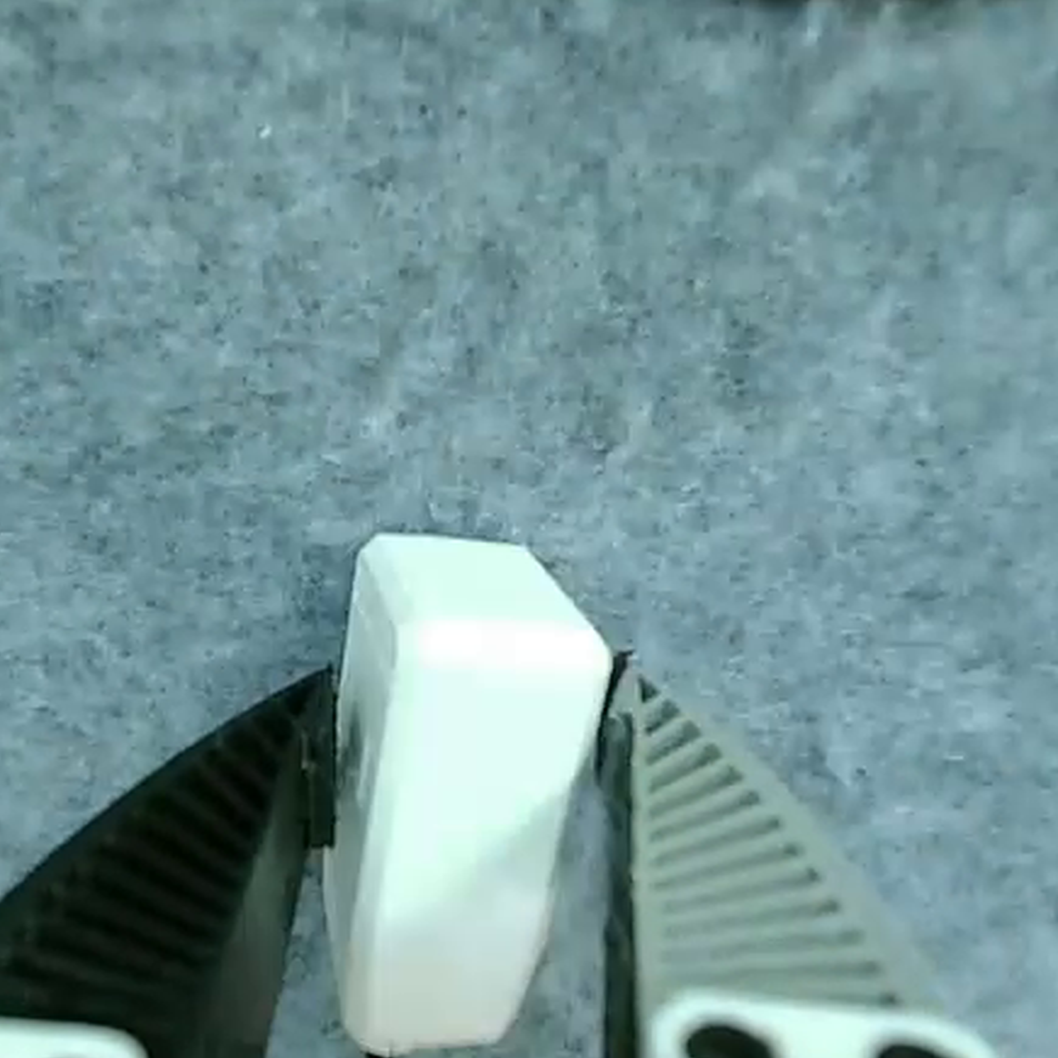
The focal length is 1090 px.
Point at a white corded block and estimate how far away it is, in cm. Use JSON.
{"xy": [477, 672], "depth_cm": 10.2}
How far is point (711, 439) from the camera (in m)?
0.12
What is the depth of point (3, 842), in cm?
13.8
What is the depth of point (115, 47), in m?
0.11
